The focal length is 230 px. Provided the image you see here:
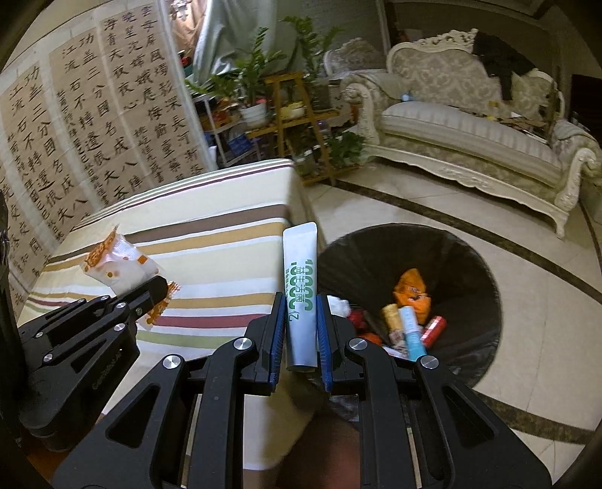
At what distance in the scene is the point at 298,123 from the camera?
46.35 inches

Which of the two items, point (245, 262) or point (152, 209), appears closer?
point (245, 262)

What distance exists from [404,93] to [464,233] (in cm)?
122.8

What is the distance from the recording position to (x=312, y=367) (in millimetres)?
101

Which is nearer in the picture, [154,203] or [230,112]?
[154,203]

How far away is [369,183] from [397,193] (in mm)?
210

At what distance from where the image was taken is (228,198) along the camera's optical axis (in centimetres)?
34.4

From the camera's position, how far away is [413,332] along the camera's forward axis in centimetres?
26.9

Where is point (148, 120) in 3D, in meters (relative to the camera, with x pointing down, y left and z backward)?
(-0.564, 0.709, -0.781)

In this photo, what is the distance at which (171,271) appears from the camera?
244mm

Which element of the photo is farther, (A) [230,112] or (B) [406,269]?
(A) [230,112]

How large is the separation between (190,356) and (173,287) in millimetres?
61

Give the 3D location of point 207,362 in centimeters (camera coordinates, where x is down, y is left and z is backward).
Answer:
(4.2, 3.4, -7.0)

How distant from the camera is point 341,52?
2.29 m

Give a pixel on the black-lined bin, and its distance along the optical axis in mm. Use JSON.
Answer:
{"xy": [470, 263], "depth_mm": 259}

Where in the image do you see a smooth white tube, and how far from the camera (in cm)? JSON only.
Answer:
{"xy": [300, 271], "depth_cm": 12.9}

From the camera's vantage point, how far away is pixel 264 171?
0.39 m

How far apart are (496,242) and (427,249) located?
3.330 ft

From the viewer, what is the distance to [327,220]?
1.26 m
